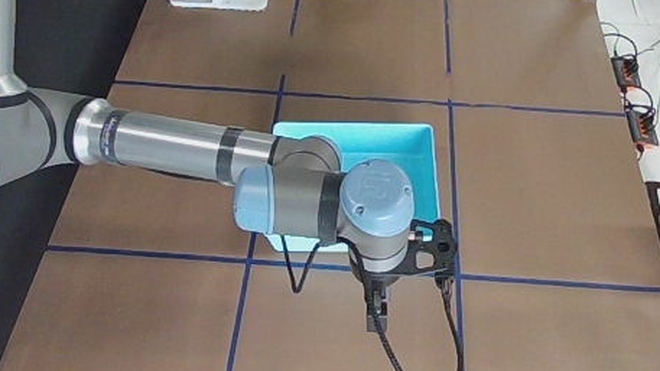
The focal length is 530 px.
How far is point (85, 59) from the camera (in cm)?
132.9
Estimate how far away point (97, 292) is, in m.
0.99
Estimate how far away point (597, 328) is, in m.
0.95
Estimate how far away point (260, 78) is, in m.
1.28
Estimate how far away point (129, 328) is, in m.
0.95
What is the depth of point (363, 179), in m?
0.55
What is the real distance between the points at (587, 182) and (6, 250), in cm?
119.6
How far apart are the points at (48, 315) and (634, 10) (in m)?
1.65
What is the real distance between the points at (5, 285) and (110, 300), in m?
0.27
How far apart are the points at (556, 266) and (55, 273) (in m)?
0.95
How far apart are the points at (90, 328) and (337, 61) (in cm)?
76.1
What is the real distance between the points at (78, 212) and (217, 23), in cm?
56.9
